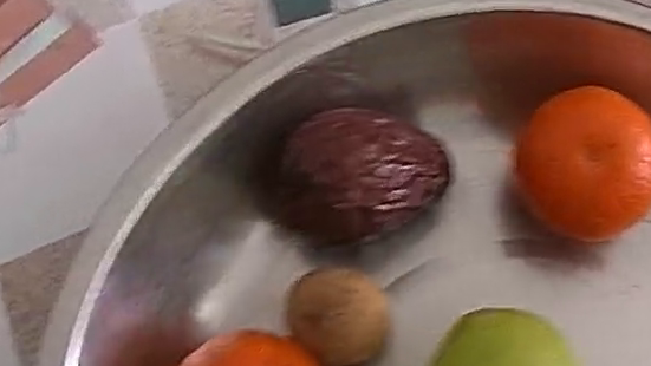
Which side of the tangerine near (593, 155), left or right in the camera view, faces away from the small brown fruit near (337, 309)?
right

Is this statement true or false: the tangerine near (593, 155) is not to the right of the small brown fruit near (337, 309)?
false

